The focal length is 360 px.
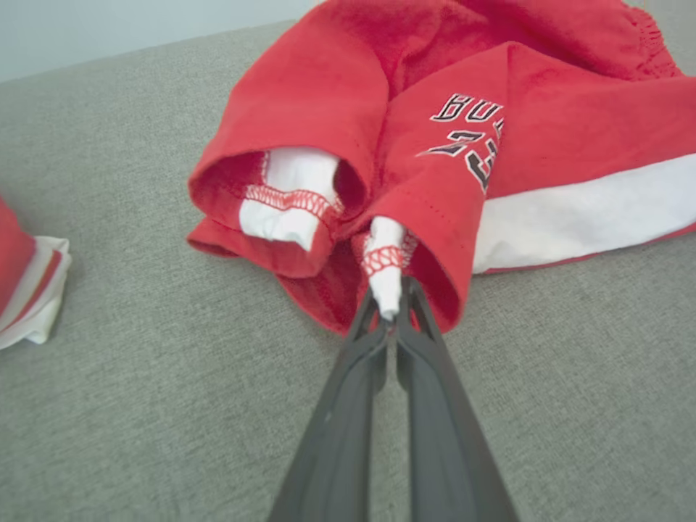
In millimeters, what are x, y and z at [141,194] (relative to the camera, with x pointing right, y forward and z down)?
(-97, 177, -32)

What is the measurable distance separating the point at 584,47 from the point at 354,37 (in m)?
0.127

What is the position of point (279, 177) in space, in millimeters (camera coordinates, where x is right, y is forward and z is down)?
(-22, 119, -27)

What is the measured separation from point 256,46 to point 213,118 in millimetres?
97

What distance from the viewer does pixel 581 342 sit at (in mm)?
137

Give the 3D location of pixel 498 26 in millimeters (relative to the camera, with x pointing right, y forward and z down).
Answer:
(83, 185, -131)

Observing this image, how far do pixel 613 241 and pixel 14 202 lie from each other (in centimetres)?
28.4

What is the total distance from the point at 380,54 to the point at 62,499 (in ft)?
0.688

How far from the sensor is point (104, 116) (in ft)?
0.717

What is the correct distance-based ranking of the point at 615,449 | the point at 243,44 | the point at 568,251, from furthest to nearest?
1. the point at 243,44
2. the point at 568,251
3. the point at 615,449

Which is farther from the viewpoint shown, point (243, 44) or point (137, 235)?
point (243, 44)

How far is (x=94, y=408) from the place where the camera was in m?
0.129

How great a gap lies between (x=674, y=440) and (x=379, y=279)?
141mm

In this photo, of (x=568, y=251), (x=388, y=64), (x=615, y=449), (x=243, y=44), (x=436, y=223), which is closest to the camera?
(x=436, y=223)

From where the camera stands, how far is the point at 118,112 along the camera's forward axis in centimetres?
21.9

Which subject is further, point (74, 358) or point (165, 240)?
point (165, 240)

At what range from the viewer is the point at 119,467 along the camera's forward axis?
0.120 m

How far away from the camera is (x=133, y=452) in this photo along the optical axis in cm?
12.2

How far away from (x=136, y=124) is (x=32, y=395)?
0.147 metres

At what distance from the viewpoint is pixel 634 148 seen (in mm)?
154

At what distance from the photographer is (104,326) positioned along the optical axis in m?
0.143

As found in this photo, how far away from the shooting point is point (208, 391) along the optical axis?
130 millimetres

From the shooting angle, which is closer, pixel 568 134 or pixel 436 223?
pixel 436 223
